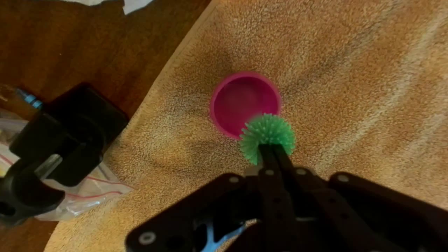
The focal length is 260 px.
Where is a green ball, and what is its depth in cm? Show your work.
Position in the image: (268, 130)
Edge pixels: (240, 145), (291, 130)
Span in the image = √((291 − 240)² + (145 − 130)²) = 53 px
Physical span ≈ 3.6 cm
Distance = focal length × physical span / span in the image = 260 × 3.6 / 53 = 17.7 cm
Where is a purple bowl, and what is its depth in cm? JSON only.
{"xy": [246, 97], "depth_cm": 24.1}
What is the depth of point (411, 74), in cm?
23.7
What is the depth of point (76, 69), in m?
0.23
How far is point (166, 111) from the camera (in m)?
0.25
